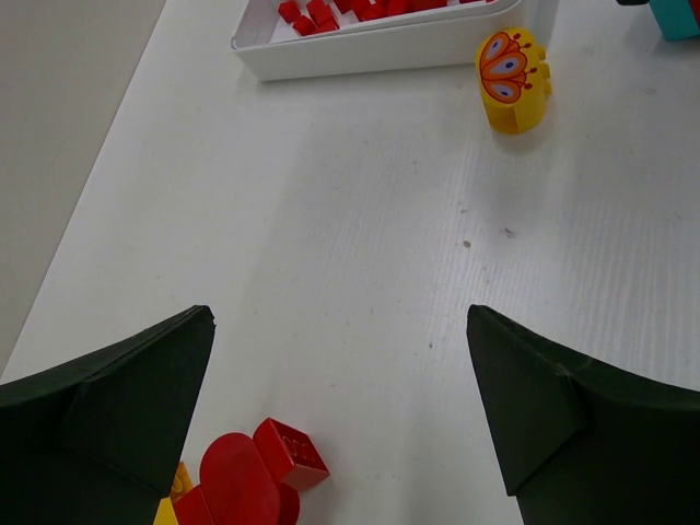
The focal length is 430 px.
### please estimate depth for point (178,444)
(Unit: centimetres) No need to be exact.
Estimated at 12 cm.

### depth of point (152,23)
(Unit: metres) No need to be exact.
It's about 0.57 m away.

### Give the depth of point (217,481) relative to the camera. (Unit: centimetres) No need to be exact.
Roughly 24 cm from the viewpoint.

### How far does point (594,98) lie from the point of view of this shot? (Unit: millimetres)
274 mm.

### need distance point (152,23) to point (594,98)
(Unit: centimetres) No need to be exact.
Looks like 57 cm.

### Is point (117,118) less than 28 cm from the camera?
no

